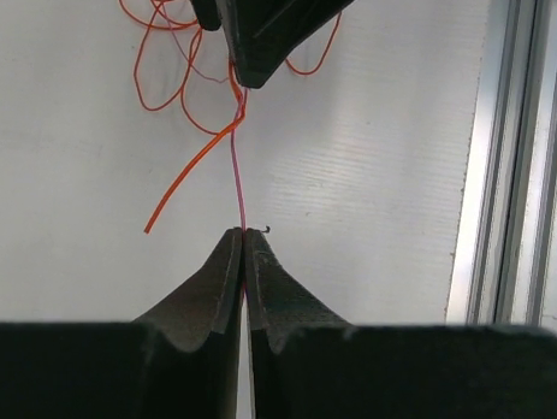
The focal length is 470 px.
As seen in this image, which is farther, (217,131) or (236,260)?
(217,131)

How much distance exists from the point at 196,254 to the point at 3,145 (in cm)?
18.1

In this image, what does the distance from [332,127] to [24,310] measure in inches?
10.58

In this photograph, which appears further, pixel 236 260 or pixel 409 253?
pixel 409 253

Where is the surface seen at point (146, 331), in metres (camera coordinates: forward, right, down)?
(0.033, -0.009, 0.009)

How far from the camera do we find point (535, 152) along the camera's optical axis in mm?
334

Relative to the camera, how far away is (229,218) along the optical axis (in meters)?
0.34

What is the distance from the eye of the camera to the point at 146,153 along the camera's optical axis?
0.35m

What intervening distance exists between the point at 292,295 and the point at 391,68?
28.9 centimetres

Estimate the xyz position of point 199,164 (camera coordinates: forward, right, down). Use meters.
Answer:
(0.347, -0.059, -0.034)

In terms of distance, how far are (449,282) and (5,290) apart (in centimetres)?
32.7

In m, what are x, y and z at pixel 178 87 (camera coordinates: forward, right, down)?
(0.352, -0.076, -0.093)

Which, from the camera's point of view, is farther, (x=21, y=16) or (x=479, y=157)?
(x=21, y=16)

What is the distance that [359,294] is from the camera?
33.5 cm

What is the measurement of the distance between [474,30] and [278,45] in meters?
0.21

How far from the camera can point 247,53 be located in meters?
0.20

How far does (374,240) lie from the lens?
0.34m

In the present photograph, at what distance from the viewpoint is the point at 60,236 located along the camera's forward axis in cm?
35.1

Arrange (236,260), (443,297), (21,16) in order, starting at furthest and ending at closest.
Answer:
1. (21,16)
2. (443,297)
3. (236,260)

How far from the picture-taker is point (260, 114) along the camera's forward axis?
34.7cm

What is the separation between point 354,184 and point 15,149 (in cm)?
26.5

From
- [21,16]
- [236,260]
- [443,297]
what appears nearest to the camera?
[236,260]

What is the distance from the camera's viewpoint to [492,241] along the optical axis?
333 millimetres
